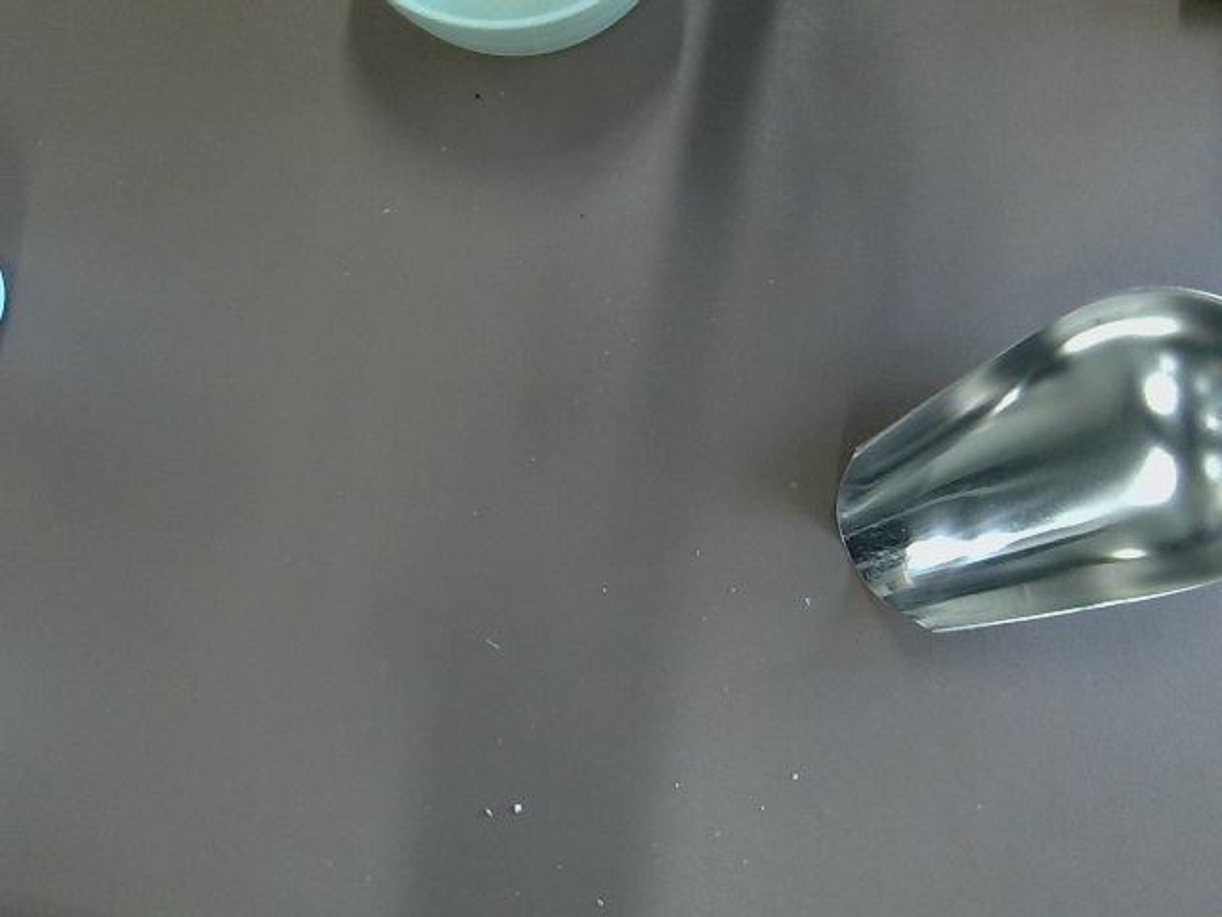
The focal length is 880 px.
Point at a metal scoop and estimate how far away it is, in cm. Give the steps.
Pixel: (1051, 486)
Edges: (1017, 346), (1066, 613)
Size in pixels = √((1066 - 1017)² + (613 - 346)²) = 271 px
Physical size ≈ 9.1 cm
Distance = focal length × physical size / size in pixels = 880 × 9.1 / 271 = 29.5 cm
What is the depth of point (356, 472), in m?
0.343
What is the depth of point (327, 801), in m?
0.333
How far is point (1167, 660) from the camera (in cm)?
31.1
